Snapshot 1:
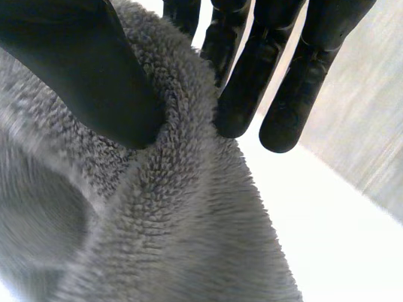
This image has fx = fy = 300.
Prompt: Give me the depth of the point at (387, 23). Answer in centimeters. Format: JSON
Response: {"value_cm": 56.6}

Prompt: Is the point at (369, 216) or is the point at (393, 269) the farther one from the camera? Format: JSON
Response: {"value": "point at (369, 216)"}

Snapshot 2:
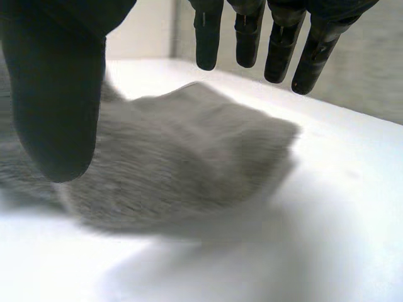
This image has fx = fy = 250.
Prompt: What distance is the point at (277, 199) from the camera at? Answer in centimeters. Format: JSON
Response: {"value_cm": 25.5}

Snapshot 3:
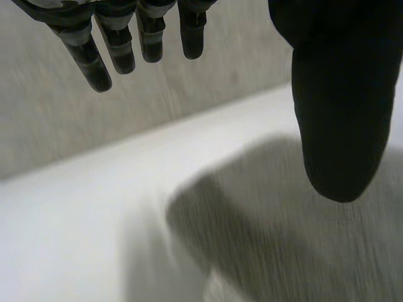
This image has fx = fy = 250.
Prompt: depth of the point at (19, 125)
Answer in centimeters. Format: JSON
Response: {"value_cm": 59.7}

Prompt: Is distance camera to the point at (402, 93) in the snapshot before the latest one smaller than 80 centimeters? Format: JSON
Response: {"value": true}

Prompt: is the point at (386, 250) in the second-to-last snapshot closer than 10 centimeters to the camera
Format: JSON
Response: {"value": false}

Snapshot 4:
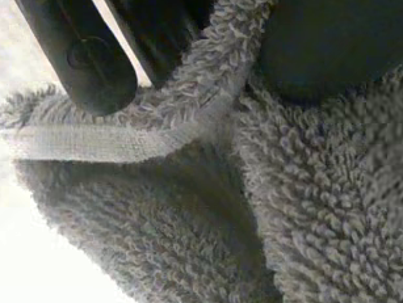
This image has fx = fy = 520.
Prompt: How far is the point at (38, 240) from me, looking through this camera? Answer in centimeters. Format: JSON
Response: {"value_cm": 52.9}

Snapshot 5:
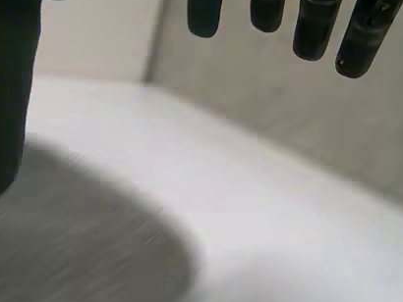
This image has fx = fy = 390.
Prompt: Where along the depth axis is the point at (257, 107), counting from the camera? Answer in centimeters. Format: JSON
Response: {"value_cm": 75.7}

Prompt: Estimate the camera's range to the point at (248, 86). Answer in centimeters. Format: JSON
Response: {"value_cm": 76.6}

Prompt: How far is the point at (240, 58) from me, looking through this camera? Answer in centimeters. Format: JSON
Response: {"value_cm": 77.6}

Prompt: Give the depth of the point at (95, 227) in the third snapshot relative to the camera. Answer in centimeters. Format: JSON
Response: {"value_cm": 35.4}

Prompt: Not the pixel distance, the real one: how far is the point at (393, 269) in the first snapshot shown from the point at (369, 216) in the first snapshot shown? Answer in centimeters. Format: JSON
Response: {"value_cm": 13.5}

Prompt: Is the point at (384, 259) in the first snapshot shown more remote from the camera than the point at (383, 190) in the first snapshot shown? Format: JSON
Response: {"value": false}

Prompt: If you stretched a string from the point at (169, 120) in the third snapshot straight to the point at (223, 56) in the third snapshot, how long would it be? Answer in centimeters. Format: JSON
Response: {"value_cm": 24.3}

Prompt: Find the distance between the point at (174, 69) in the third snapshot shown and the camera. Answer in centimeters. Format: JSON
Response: {"value_cm": 68.4}

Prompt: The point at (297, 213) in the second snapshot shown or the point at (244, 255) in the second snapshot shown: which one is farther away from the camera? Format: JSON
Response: {"value": "point at (297, 213) in the second snapshot shown"}

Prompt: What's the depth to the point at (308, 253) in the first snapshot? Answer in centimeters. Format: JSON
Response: {"value_cm": 43.1}

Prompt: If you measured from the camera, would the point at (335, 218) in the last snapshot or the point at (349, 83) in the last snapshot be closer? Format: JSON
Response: {"value": "point at (335, 218) in the last snapshot"}

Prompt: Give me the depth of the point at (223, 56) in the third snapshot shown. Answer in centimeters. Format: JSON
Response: {"value_cm": 71.9}

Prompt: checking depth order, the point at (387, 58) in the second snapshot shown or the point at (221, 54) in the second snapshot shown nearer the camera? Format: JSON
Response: {"value": "point at (387, 58) in the second snapshot shown"}

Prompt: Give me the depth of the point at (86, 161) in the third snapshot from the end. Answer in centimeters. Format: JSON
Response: {"value_cm": 60.7}

